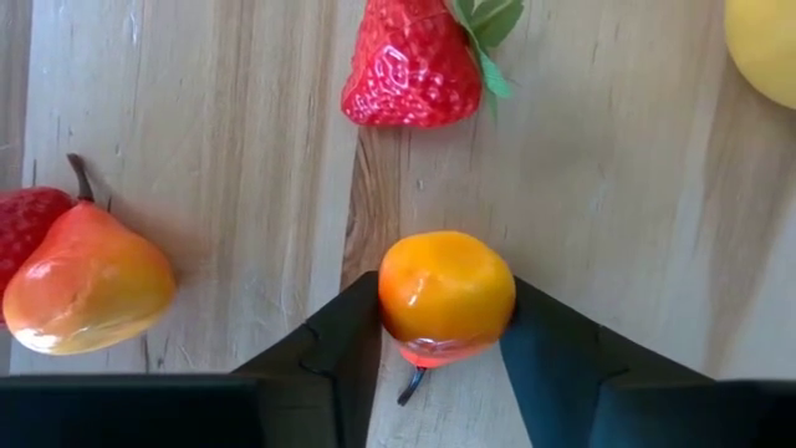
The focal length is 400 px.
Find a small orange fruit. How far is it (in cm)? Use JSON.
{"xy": [444, 296], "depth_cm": 8.3}
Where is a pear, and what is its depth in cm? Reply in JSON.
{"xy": [81, 283], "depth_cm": 8.0}
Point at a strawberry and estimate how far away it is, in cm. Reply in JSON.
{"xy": [413, 69], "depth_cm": 7.4}
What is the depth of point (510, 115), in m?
0.103
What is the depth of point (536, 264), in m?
0.107
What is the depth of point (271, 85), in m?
0.102
